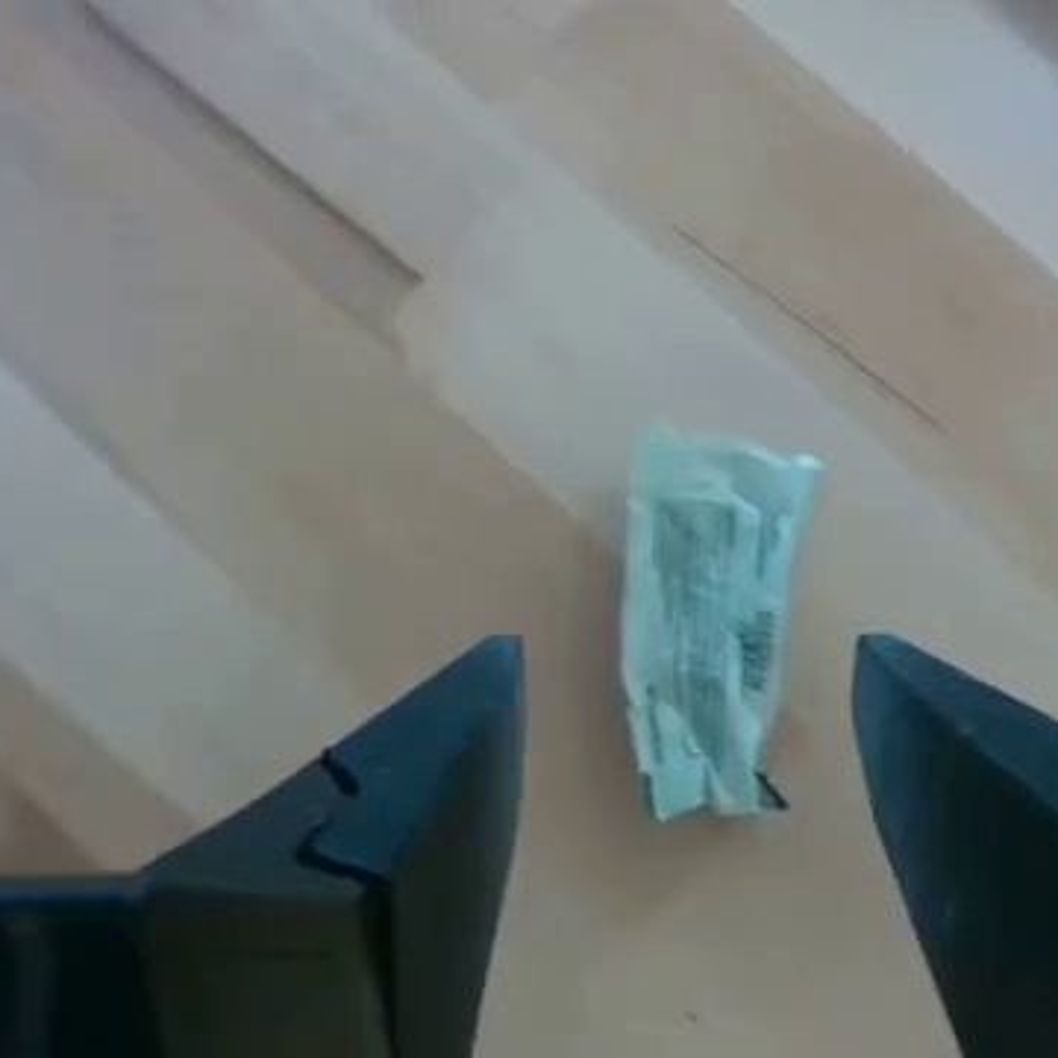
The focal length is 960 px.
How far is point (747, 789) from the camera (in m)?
0.146
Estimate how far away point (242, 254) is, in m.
0.162
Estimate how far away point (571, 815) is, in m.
0.152
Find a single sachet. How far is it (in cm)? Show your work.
Location: (715, 615)
Opposite edges: (688, 815), (728, 435)
Apparent span = √((728 - 688)² + (815 - 435)²) = 382 px
Physical span ≈ 6.1 cm
Depth = focal length · physical span / apparent span = 960 · 6.1 / 382 = 15.3 cm
